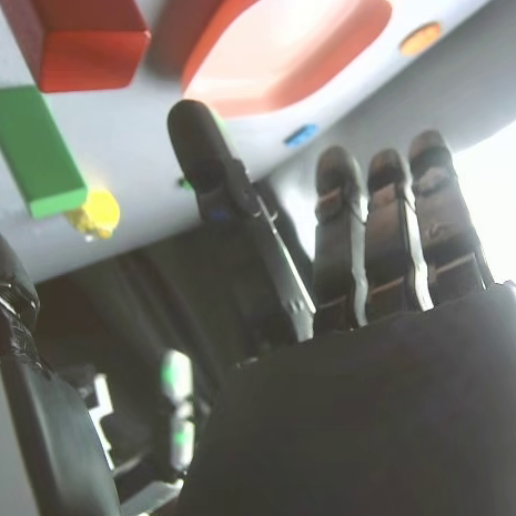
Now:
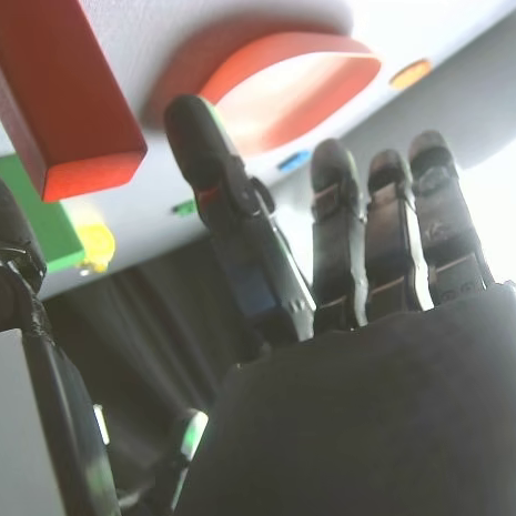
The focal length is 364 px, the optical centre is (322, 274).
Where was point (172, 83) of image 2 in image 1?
[177, 17]
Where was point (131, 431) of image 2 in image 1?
[134, 411]
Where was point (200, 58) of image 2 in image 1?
out of view
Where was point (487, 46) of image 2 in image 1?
[499, 11]
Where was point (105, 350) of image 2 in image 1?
[110, 330]
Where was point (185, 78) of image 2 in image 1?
[191, 12]
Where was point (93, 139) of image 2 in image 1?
[92, 14]
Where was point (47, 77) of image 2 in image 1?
out of view
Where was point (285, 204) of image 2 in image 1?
[292, 187]
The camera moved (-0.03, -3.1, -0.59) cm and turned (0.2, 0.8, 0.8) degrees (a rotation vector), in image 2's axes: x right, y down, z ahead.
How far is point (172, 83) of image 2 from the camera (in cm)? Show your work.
Same point in image 1: (177, 17)
Lens distortion: small
With the camera's turn undone = (177, 17) rotated by (-0.2, -0.8, -0.8) degrees = (168, 20)
Shift in y = 20 − 83 = -63 px
Pixels from centre = 20 − 274 = -254 px
Depth = (focal length × move down − pixels from centre × move ahead) ÷ shift = (364 × (-3.1) − (-254) × (-0.59)) ÷ (-63) = (-1128.4 − 149.86) ÷ (-63) = -1278.26 ÷ (-63) = 20.3 cm
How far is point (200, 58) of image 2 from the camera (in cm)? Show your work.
Same point in image 1: out of view, so can't triangulate
Estimated depth ≈ 18.4 cm
